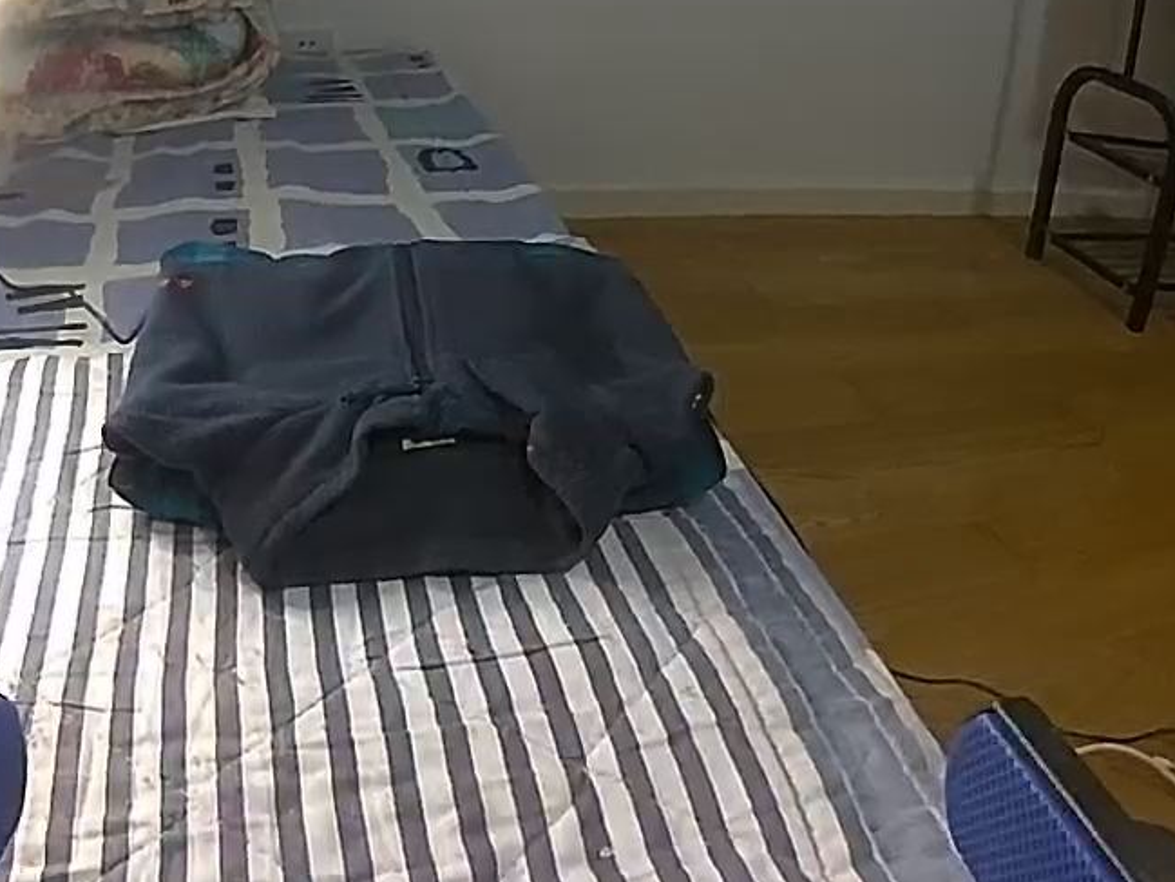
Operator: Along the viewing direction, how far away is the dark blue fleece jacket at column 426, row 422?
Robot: 52.3cm
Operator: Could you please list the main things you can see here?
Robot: I can see a dark blue fleece jacket, a striped quilt, blue patterned bedding, a folded floral blanket, a dark metal rack, a wooden floor and some cables.
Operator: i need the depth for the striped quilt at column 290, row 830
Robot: 37.1cm
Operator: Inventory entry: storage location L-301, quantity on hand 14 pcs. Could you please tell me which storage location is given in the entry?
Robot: The storage location given is L-301.
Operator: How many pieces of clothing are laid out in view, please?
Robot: Just one.
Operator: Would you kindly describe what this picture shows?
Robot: A dark blue fleece garment is laid out on a bed with striped and patterned covers, beside a wood-look floor and a pale wall.
